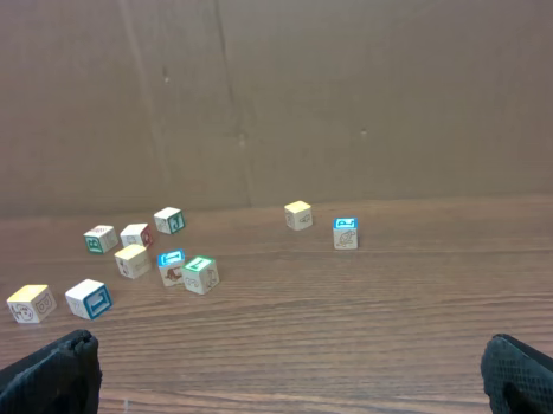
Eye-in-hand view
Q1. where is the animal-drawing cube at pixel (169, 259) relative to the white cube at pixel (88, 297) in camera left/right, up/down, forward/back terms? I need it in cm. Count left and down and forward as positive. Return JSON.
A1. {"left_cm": -7.3, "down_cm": -3.5, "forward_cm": 4.5}

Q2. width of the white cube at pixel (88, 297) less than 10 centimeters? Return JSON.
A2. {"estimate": true}

